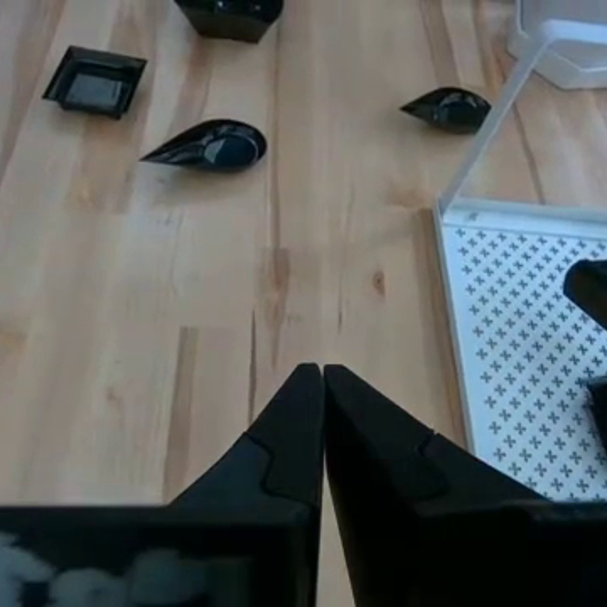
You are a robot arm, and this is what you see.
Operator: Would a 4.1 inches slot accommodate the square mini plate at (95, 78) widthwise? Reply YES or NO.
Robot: YES
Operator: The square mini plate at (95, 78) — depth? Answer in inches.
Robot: about 16.4 inches
